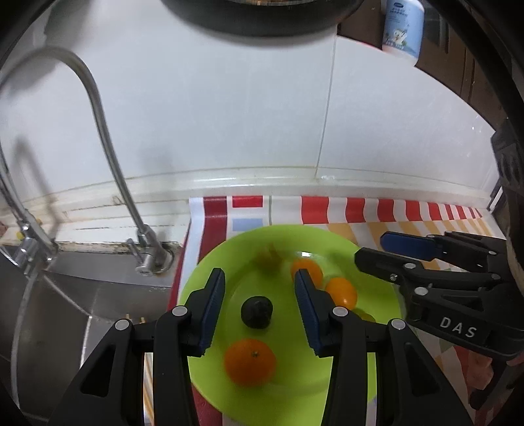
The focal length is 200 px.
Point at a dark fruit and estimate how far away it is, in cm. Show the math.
Position in the image: (257, 311)
Edges: (240, 310), (272, 314)
Size in pixels = √((272 − 240)² + (314 − 310)²) = 32 px
True size ≈ 2.7 cm
Distance = focal length × true size ÷ size in pixels = 200 × 2.7 ÷ 32 = 16.9 cm
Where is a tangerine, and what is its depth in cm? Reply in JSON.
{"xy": [250, 362], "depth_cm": 11.8}
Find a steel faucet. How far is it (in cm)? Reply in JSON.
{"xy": [108, 153], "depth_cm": 12.6}
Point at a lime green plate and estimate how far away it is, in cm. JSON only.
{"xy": [248, 242], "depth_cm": 22.6}
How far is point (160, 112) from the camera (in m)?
0.194
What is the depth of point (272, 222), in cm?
27.6
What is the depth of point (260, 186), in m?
0.267
